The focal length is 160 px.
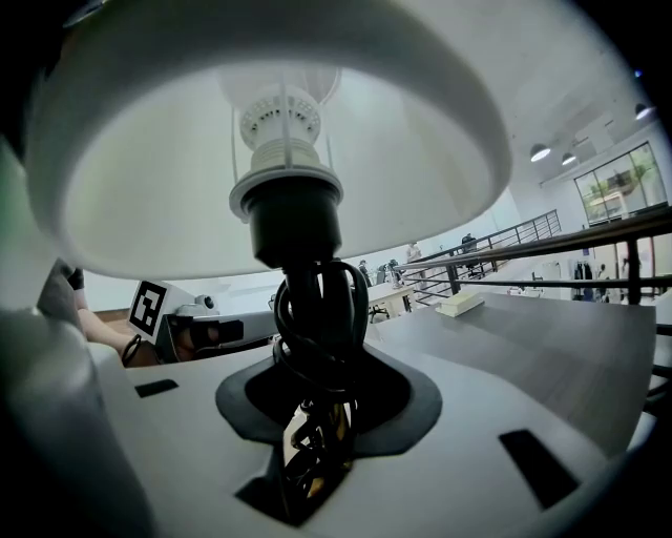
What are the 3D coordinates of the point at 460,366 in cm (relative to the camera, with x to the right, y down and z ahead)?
(42.0, 33.5, 39.8)

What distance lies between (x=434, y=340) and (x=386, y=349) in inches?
8.96

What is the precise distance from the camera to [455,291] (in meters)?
1.348

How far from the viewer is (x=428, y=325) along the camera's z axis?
795 millimetres

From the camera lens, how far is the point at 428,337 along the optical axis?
665mm

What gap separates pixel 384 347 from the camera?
2.410 feet

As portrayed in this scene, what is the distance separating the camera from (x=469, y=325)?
608mm

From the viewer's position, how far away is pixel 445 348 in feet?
1.747

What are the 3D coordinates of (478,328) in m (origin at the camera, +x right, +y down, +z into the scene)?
(0.653, 0.283, 0.552)

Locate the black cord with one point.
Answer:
(341, 316)

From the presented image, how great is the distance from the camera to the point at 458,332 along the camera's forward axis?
597mm

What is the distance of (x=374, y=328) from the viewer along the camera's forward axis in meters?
1.027
